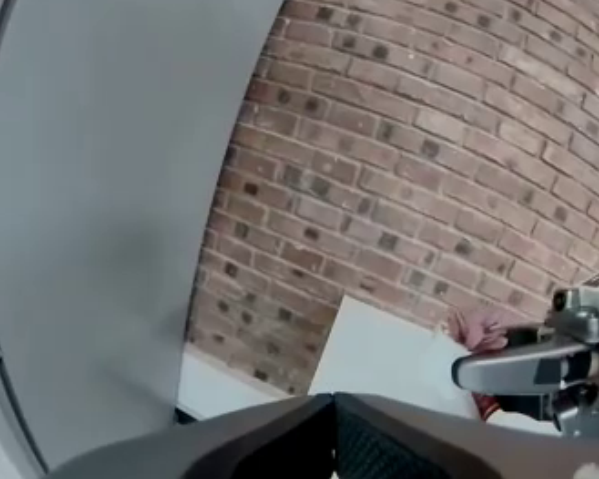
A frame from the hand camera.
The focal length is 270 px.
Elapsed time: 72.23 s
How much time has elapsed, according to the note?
The elapsed time is 72.23 s.
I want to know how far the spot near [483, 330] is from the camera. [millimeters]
178 mm
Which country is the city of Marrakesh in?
Marrakesh is in Morocco.
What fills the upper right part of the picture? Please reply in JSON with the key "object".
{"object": "brick wall"}
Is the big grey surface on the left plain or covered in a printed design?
It is plain and smooth, with no printed design.
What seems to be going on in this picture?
A gripper seems to be working close to a large grey panel, but the exact task isn't clear.
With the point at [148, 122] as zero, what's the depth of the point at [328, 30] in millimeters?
193 mm
